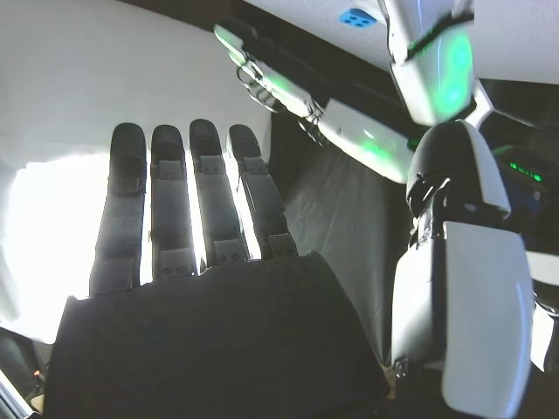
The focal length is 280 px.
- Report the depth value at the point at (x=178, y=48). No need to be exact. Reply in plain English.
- Maybe 48 cm.
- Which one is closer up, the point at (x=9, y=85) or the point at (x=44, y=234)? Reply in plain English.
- Looks like the point at (x=9, y=85).
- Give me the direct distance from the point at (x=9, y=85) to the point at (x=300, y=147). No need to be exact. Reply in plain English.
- roughly 62 cm
